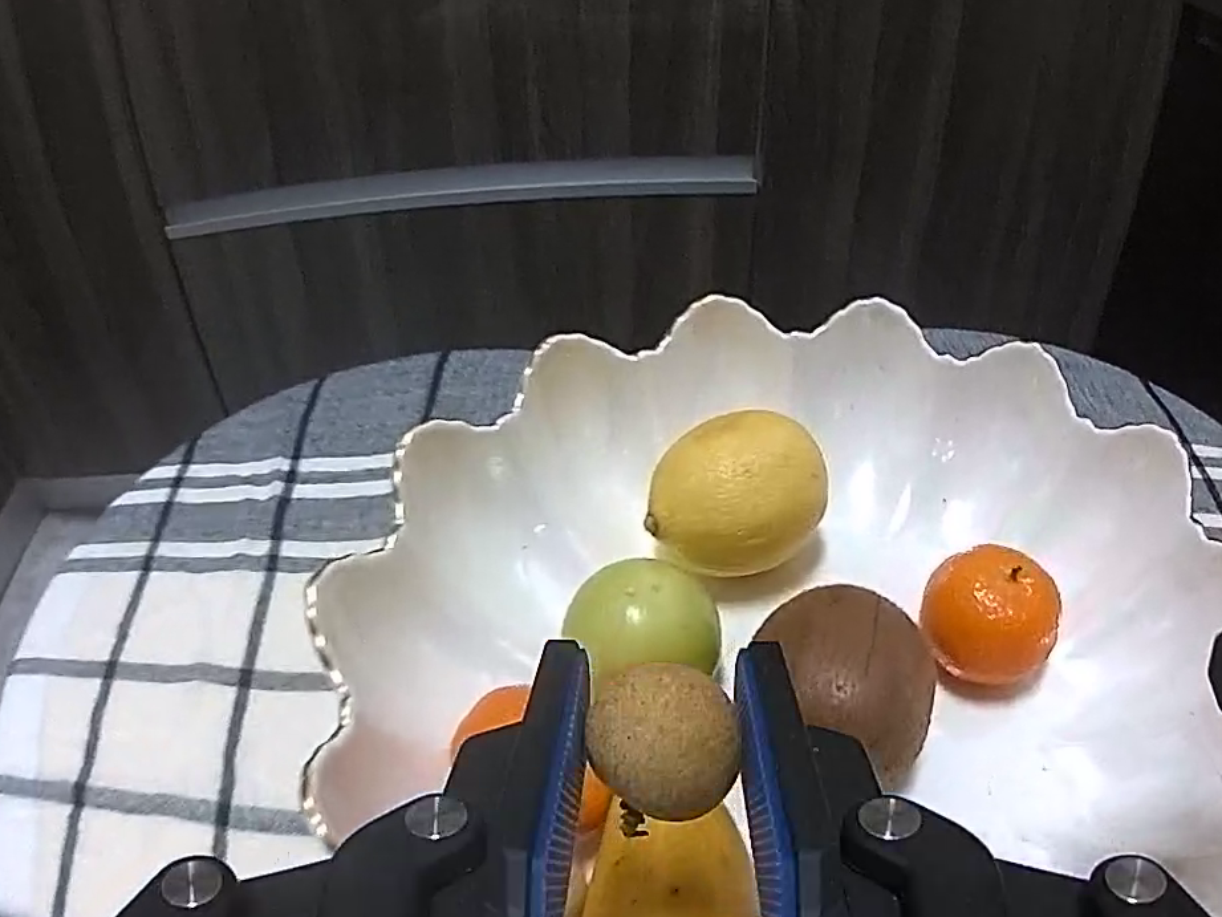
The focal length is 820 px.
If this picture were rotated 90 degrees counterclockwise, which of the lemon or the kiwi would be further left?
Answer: The lemon.
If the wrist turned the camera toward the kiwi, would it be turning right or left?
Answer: Right.
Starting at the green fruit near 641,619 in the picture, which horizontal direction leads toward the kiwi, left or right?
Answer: Right.
